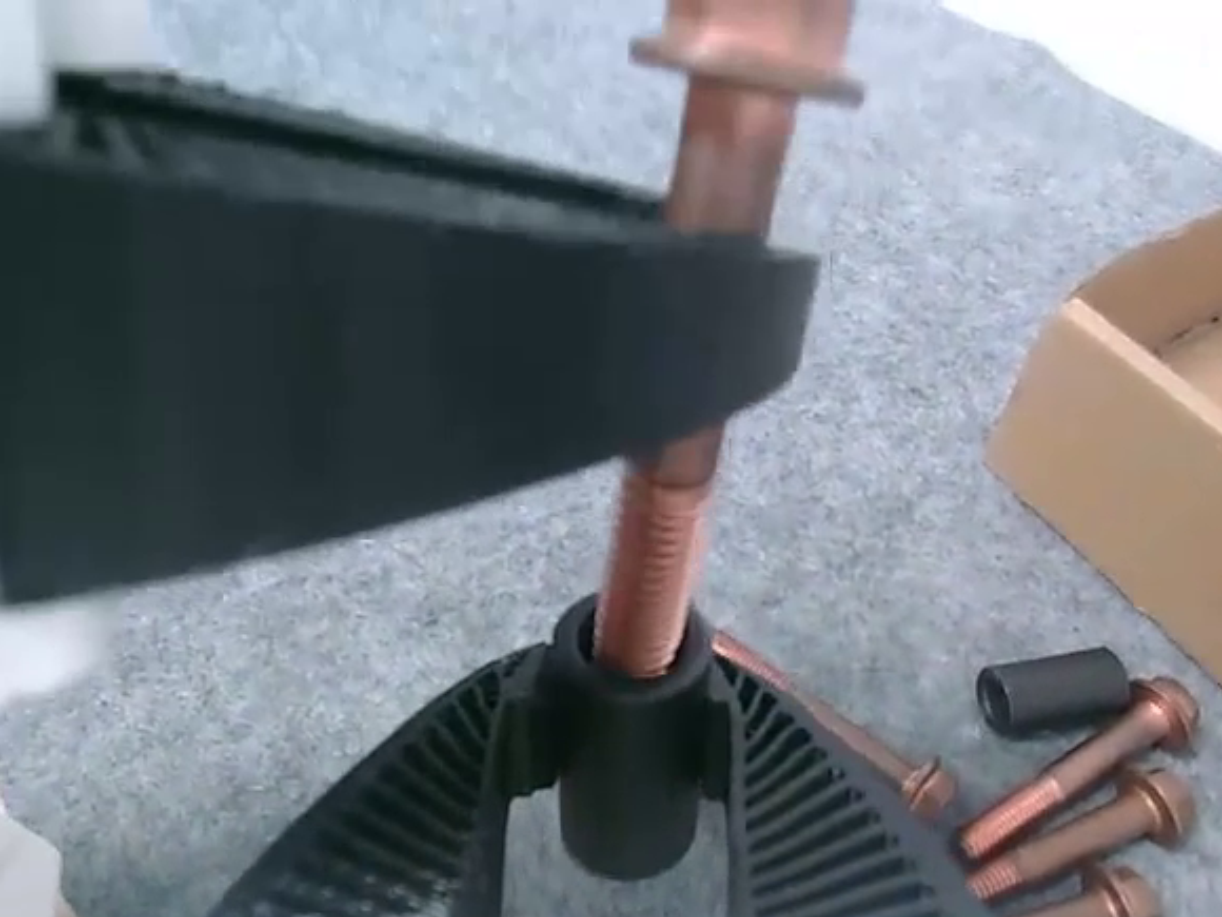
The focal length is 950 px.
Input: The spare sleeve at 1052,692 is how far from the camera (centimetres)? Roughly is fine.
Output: 24 cm.
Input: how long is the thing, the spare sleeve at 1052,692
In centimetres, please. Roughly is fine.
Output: 4 cm.
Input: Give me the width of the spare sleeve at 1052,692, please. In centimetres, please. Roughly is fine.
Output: 2 cm.
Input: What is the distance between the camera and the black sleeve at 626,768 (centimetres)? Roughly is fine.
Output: 12 cm.
